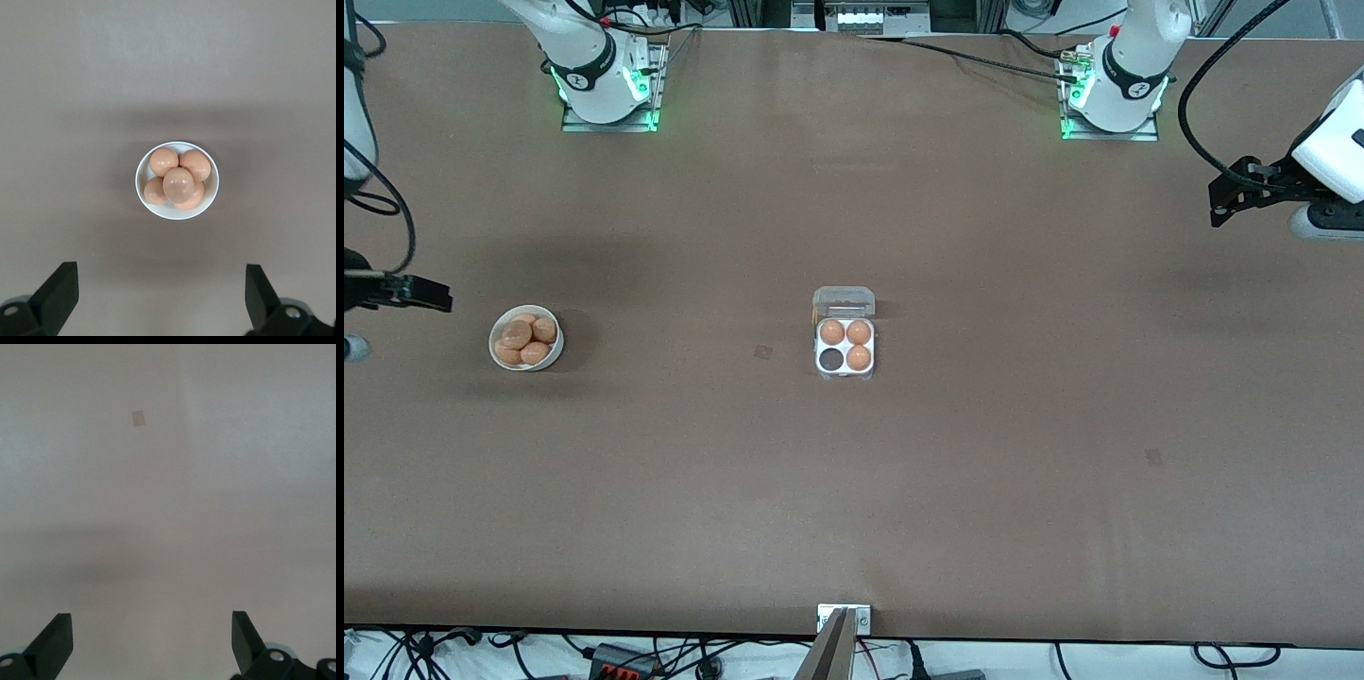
<question>From where this photo was taken, how far away is the bowl at pixel (141, 181) in cm?</question>
<answer>42.1</answer>
<question>Give the depth of the surface at (242, 295) relative to the camera. Measure in cm.</question>
<answer>52.3</answer>
<question>Report the depth value at the surface at (31, 179). Measure in cm.</question>
<answer>45.9</answer>
<question>I want to know how far the bowl at pixel (141, 181) is from the surface at (273, 113). Measure in cm.</question>
<answer>22.0</answer>
<question>I'd like the distance from the camera to the surface at (251, 131). Measure in cm.</question>
<answer>42.7</answer>
<question>Tell me how far it is between the surface at (288, 124) and the surface at (242, 295). Measure in cm.</question>
<answer>32.4</answer>
<question>Estimate depth: the surface at (288, 124). Measure in cm.</question>
<answer>42.2</answer>
<question>The surface at (307, 305) vs the surface at (273, 113): how much deeper into the scene is the first in cm?</question>
<answer>11.0</answer>
